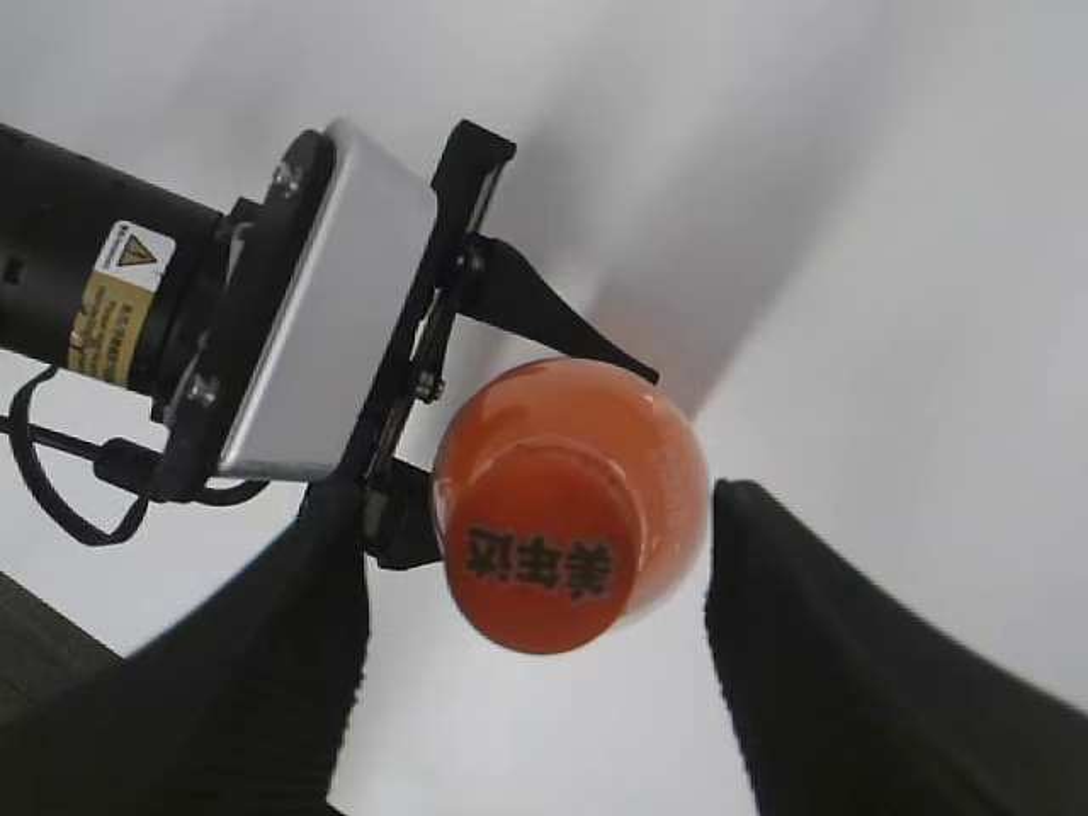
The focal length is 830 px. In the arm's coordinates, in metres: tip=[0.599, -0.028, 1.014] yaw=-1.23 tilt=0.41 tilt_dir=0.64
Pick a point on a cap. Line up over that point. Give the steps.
Cap: at (536, 555)
Spot straight below the gripper: (539, 552)
Gap right in the image ≈ -0.001 m
Gap up in the image ≈ 0.000 m
Image right, in the arm's axes = (cos(yaw), sin(yaw)) = (cos(-1.23), sin(-1.23)) = (0.334, -0.942)
Image up, in the arm's axes = (-sin(yaw), cos(yaw)) = (0.942, 0.334)
Move = gap right × image right + gap up × image up = -0.001 × (0.334, -0.942) + 0.000 × (0.942, 0.334) = (0.000, 0.001) m
New position = tip + move = (0.599, -0.028) + (0.000, 0.001) = (0.599, -0.027) m
Distance to move = √(0.000² + 0.001²) = 0.001 m
Lined up before moving (within 0.02 m)? 0.001 < 0.02, so yes
